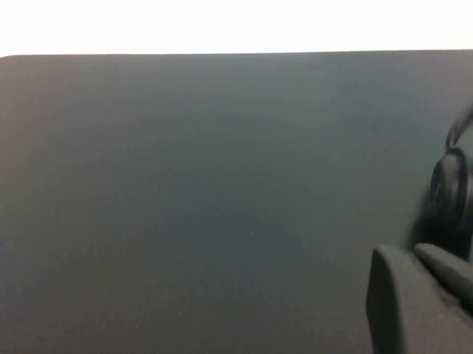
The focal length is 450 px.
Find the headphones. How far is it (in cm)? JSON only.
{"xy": [451, 204], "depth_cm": 26.8}
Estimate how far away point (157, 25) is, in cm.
55.6
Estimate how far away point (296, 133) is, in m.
0.40
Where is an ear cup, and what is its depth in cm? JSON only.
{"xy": [448, 184], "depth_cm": 27.1}
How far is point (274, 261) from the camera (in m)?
0.28
